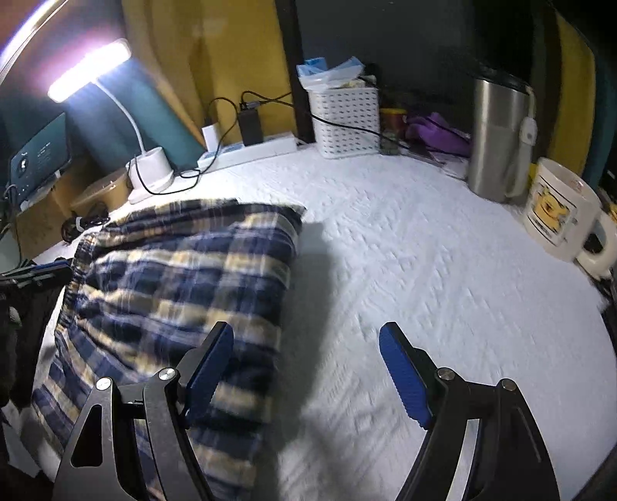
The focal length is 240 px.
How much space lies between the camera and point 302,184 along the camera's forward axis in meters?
0.30

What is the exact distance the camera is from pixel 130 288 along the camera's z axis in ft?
0.48

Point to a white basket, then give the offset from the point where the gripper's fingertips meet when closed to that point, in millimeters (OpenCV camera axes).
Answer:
[345, 120], offset (59, -254, 178)

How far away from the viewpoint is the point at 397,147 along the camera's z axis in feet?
1.09

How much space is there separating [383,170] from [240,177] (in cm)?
22.3

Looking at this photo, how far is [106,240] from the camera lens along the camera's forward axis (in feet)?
0.56

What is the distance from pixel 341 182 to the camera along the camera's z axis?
294mm

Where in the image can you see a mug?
(559,208)

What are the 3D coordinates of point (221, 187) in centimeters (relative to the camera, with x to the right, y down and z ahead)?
(-13.2, -11.9, 34.0)

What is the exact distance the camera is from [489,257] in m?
0.17

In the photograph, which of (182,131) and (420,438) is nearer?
(420,438)

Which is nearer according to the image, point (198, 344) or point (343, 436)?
point (343, 436)

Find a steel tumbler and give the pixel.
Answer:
(499, 139)

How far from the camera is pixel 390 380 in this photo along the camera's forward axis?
125 mm

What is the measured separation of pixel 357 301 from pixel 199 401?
0.13 metres

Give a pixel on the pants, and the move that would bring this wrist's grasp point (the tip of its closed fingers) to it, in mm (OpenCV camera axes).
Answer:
[185, 270], offset (-90, -32, 29)

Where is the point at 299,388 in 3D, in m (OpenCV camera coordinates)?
(-0.004, 0.076, 0.130)

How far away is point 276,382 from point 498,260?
216 mm

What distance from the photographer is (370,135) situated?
12.88 inches

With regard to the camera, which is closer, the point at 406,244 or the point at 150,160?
the point at 406,244

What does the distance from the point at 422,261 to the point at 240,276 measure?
0.478ft
